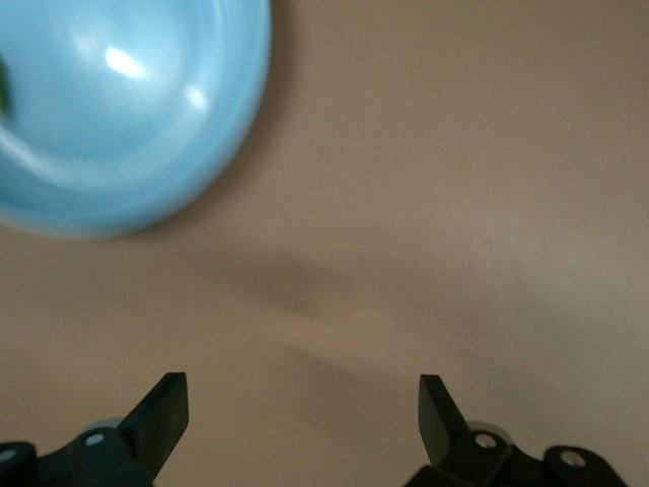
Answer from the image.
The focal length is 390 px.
Work out how far pixel <606, 317> is from the camera's viewpoint. Use cm. Format: JSON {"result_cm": 23}
How far off is the blue plate at <123, 113> from whoever took this picture? Use cm. Format: JSON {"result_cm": 21}
Depth to pixel <573, 318>, please. Use cm. Format: JSON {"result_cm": 23}
what depth is pixel <12, 332> at
Use cm. Format: JSON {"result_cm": 23}
What's the depth to pixel <99, 183>? Use cm. Format: JSON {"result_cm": 21}
What is the depth value of pixel <60, 305>? Use cm. Format: JSON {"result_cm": 23}
Compute the norm of the vector from pixel <573, 318> to the blue plate at <123, 113>. Use cm. Format: JSON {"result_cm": 28}
Depth of pixel <629, 393> from the viewer? Use cm. Format: JSON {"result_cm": 23}
